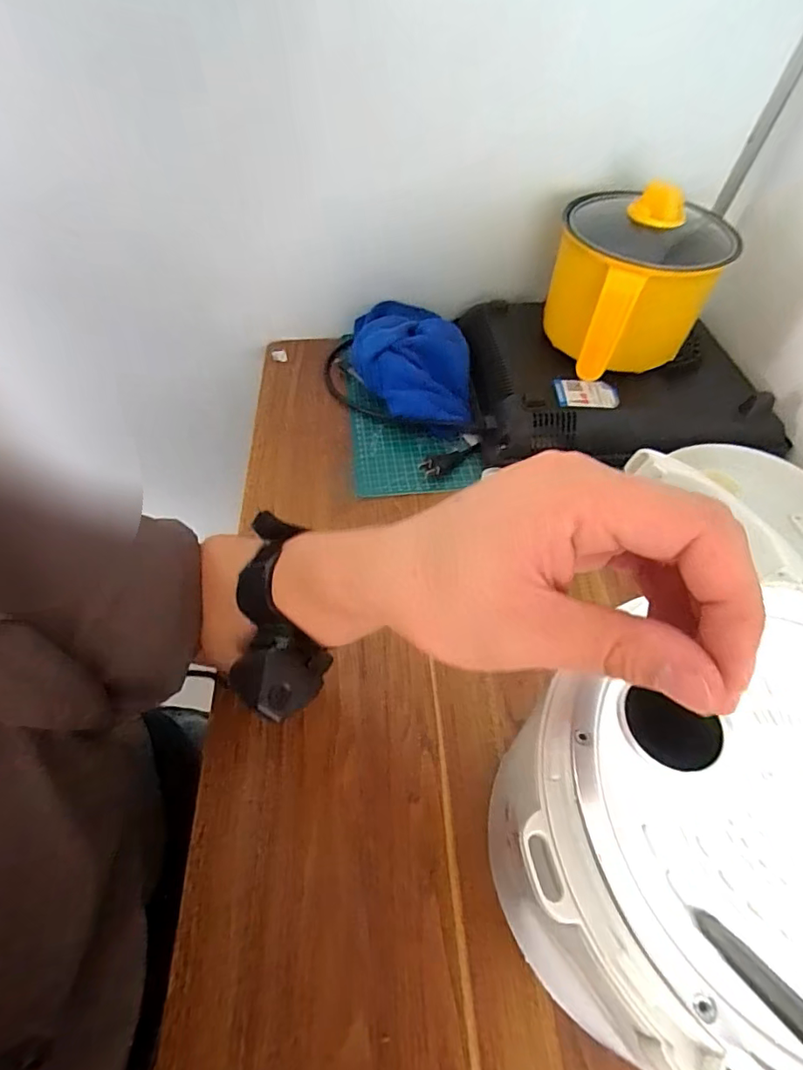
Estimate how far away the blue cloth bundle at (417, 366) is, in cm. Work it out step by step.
Edges: (409, 305), (410, 424)
Real span ≈ 14.2 cm
Span in the image = √((410 − 409)² + (424 − 305)²) = 119 px
Focal length ≈ 520 px
Distance = focal length × real span ÷ span in the image = 520 × 14.2 ÷ 119 = 62.1 cm
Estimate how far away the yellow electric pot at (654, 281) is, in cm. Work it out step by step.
Edges: (650, 181), (649, 371)
Real span ≈ 19.3 cm
Span in the image = √((650 − 649)² + (371 − 181)²) = 190 px
Distance = focal length × real span ÷ span in the image = 520 × 19.3 ÷ 190 = 52.8 cm
